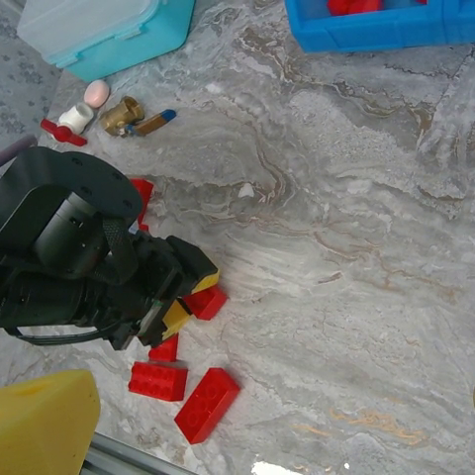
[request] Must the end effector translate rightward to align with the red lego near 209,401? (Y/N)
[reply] N.
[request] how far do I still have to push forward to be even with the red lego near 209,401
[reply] Roughly 0.191 m.
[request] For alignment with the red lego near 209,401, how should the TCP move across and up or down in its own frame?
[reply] 0.069 m to the left, 0.219 m down.
